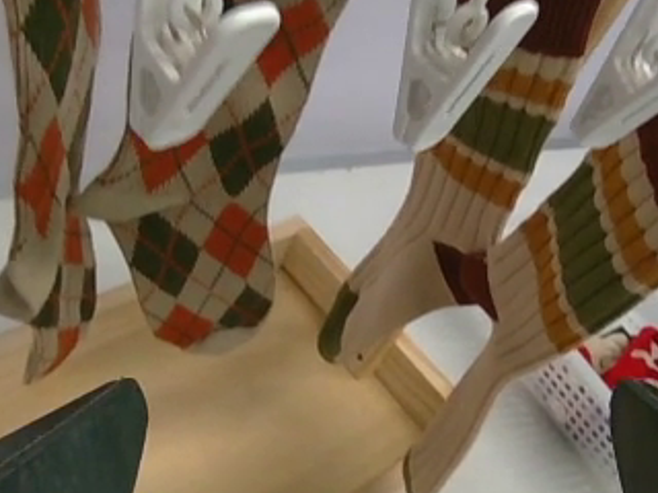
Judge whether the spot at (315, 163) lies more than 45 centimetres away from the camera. Yes.
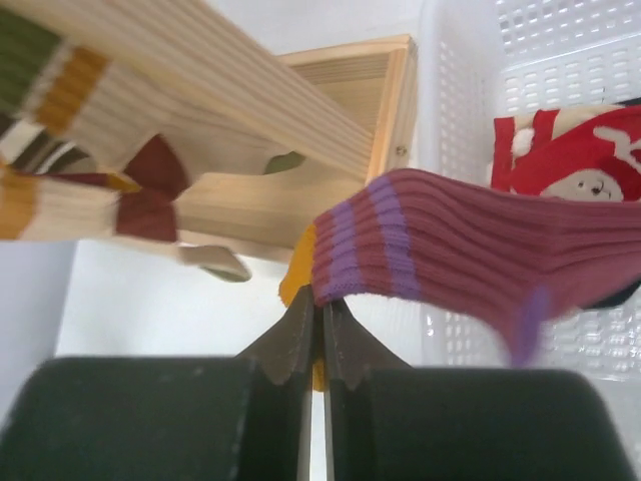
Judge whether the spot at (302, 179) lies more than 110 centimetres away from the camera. No.
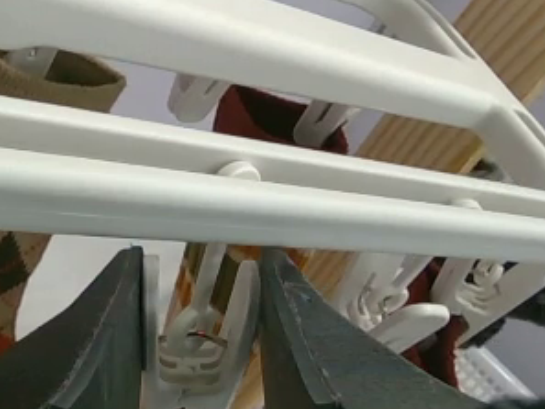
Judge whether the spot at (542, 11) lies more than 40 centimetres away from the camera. No.
